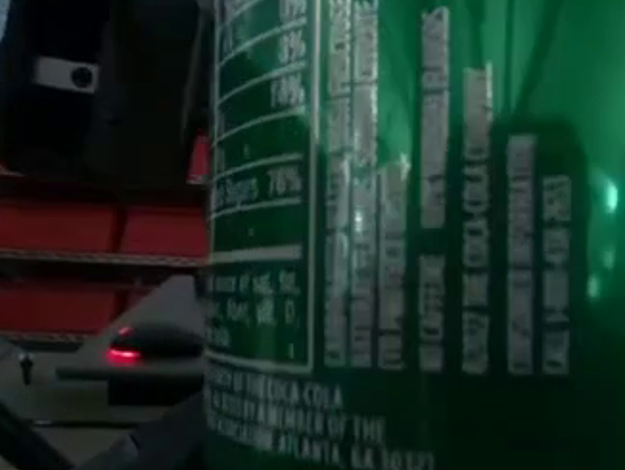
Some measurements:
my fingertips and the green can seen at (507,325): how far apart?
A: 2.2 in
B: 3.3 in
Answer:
A
